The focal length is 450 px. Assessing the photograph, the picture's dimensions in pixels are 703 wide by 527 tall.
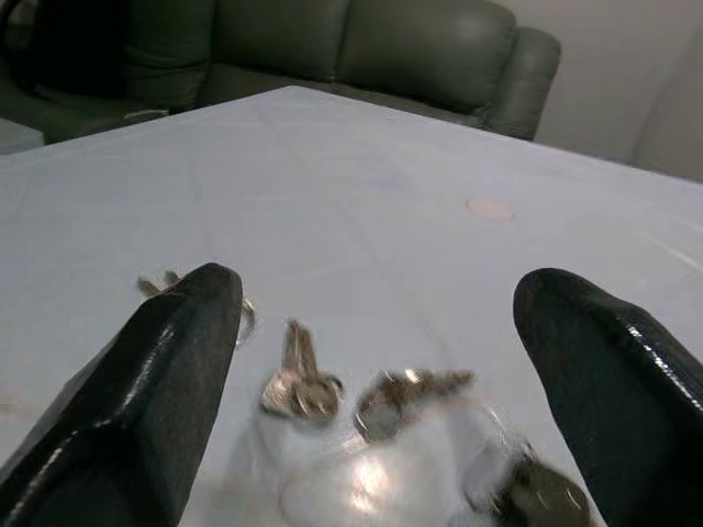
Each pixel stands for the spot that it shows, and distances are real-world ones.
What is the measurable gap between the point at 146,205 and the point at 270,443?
0.22 m

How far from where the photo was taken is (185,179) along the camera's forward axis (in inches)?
15.17

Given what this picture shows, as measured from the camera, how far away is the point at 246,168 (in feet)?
1.43

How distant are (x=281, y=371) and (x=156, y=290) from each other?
0.09m

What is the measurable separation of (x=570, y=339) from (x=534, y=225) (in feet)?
1.27

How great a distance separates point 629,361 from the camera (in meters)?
0.07

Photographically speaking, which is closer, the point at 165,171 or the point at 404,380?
the point at 404,380

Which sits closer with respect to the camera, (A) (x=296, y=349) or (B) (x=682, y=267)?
(A) (x=296, y=349)

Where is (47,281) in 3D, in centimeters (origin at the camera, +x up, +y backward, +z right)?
(-1.3, -23.9, -16.4)

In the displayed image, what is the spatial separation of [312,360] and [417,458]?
0.218ft

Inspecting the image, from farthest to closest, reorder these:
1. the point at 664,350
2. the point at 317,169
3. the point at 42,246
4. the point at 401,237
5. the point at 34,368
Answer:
the point at 317,169, the point at 401,237, the point at 42,246, the point at 34,368, the point at 664,350

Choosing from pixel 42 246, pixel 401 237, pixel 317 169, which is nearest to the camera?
pixel 42 246

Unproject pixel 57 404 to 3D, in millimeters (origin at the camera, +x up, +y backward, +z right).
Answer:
(-19, -57, -38)

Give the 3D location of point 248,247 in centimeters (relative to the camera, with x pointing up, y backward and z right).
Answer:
(0.7, -30.6, -7.1)

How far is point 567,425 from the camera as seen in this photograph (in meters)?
0.08

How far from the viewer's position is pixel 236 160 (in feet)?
1.47

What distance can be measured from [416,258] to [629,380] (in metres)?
0.27

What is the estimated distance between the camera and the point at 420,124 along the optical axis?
766mm

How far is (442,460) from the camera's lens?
0.19m

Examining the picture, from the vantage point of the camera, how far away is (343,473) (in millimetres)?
175

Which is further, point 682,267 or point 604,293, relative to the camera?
point 682,267

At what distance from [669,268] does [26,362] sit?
0.48 m

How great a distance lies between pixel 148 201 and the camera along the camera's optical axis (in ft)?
1.11
